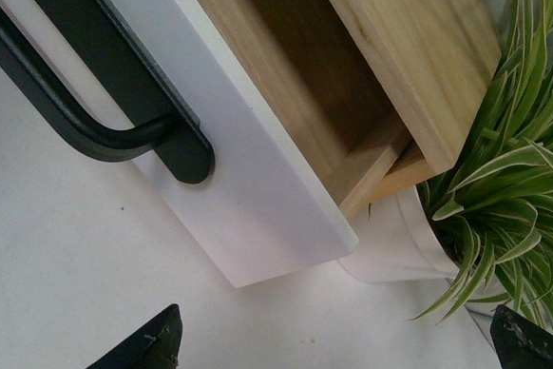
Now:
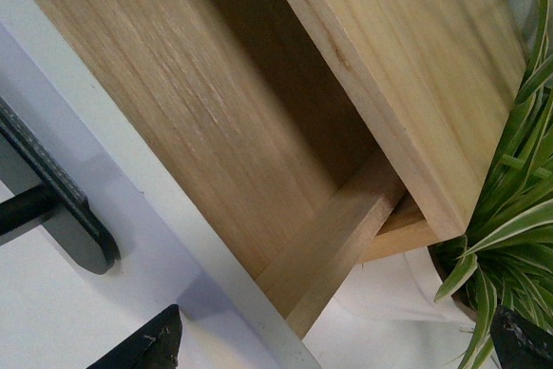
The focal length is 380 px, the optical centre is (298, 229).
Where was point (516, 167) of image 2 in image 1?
[494, 139]
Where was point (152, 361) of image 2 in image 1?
on the gripper
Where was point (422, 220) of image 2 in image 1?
[422, 159]
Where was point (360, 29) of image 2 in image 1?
[377, 14]
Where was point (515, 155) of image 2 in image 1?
[493, 129]
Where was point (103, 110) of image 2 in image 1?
[227, 56]
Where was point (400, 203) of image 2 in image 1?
[403, 153]
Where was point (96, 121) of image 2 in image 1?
[224, 62]
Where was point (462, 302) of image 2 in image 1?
[451, 257]
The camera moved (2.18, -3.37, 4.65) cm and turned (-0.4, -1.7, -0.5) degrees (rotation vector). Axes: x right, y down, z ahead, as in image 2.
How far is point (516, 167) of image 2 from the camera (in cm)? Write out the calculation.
In image 1: (494, 139)
Lens distortion: small
Corrected for the turn = (494, 139) rotated by (0.4, 1.7, 0.5) degrees = (510, 137)
Disparity in y = 137 - 167 = -30 px
Pixels from centre = 137 - 229 = -92 px
Depth = (focal length * move down - pixels from centre * move ahead) / disparity = (380 * (-3.37) - (-92) * 4.65) / (-30) = (-1280.6 - (-427.8)) / (-30) = -852.8 / (-30) = 28.4 cm
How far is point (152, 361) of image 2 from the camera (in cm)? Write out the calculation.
In image 1: it moves with the camera, so can't triangulate
Depth by eye ≈ 8.1 cm
